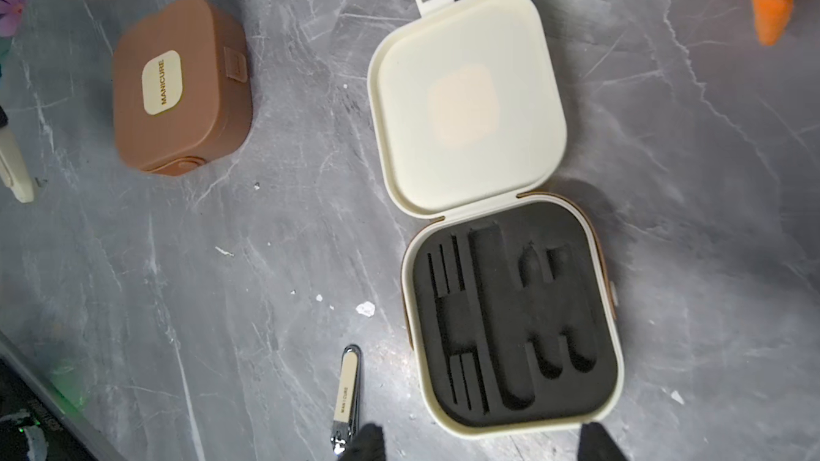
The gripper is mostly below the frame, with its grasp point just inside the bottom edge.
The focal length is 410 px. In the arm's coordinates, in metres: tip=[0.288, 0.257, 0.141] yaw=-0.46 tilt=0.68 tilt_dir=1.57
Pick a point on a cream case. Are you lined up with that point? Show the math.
Cream case: pixel (513, 311)
Spot straight below the gripper: (543, 354)
Offset right in the picture: about -0.016 m
Offset up in the picture: about 0.020 m
Picture right, in the arm's axes = (cos(yaw), sin(yaw)) = (cos(-0.46), sin(-0.46)) = (0.896, -0.444)
Picture up, in the arm's axes = (-sin(yaw), cos(yaw)) = (0.444, 0.896)
Move = offset right * picture right + offset up * picture up = -0.016 * (0.896, -0.444) + 0.020 * (0.444, 0.896) = (-0.005, 0.025) m
New position = tip + move = (0.288, 0.257) + (-0.005, 0.025) = (0.283, 0.282) m
Length of the move = sqrt((-0.005)^2 + 0.025^2) = 0.025 m
Lined up (within 0.02 m)? 0.025 >= 0.02, so no
